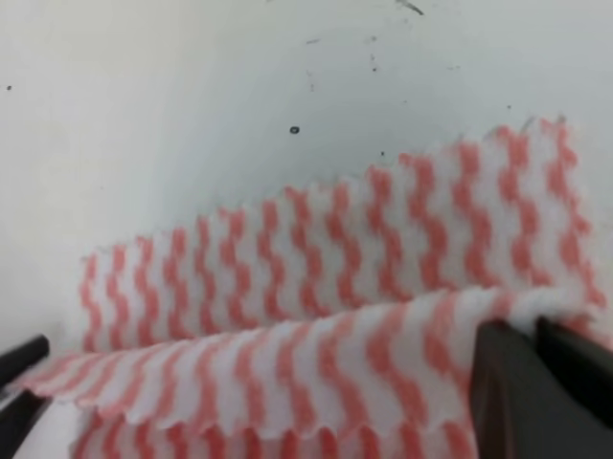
Prompt: The spot at 403,91 closer than 4 inches to the lens? Yes or no?
Response: No

Prompt: What's the extra depth of the spot at 215,206 beyond the spot at 590,226 (inches)?
Response: The depth gap between the spot at 590,226 and the farther spot at 215,206 is 2.5 inches.

Prompt: The spot at 204,25 is it farther from camera than the spot at 418,45? Yes or no?
Response: Yes

Prompt: Give me the depth of the spot at 196,289. I need it in inches.
Response: The spot at 196,289 lies at roughly 8.9 inches from the camera.

Prompt: For the log: distance between the spot at 215,206 and the spot at 196,289 (inches)?
Response: The straight-line distance between the spot at 215,206 and the spot at 196,289 is 1.3 inches.

Prompt: Looking at this photo, what's the depth of the spot at 55,16 (inches)?
Response: From the lens, the spot at 55,16 is about 11.9 inches away.

Prompt: What's the distance between the spot at 204,25 and the spot at 55,16 (inches)?
Response: Measured point to point, the spot at 204,25 and the spot at 55,16 are 3.9 inches apart.

Prompt: How much is the distance from the spot at 403,91 to the spot at 418,45 (inches)?
Response: The distance separating the spot at 403,91 and the spot at 418,45 is roughly 0.7 inches.

